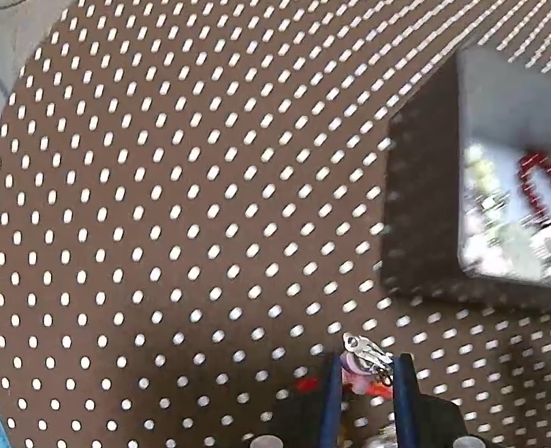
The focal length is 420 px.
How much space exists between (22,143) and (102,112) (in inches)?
1.67

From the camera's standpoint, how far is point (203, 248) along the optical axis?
6.81 inches

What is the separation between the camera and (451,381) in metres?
0.175

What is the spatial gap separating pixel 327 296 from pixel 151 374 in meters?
0.082

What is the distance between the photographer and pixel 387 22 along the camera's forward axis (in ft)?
0.726

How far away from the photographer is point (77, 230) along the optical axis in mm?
166

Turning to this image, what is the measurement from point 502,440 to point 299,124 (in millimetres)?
192

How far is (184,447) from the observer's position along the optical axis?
0.151 metres

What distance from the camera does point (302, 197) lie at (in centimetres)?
18.8

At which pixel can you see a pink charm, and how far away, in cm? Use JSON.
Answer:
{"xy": [356, 369], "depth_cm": 12.3}

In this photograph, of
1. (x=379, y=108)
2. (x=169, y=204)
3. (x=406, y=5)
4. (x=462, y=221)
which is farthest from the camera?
(x=406, y=5)

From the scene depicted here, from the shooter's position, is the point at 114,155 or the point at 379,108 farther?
the point at 379,108

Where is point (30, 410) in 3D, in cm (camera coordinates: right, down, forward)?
(-11.0, 7.3, 14.3)

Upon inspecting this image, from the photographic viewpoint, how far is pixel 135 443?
149 millimetres

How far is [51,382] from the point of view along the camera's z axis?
5.85 inches

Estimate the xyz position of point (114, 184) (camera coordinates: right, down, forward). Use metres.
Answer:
(-0.071, -0.018, 0.174)

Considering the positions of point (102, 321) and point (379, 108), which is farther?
point (379, 108)

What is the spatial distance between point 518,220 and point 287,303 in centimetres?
13.5
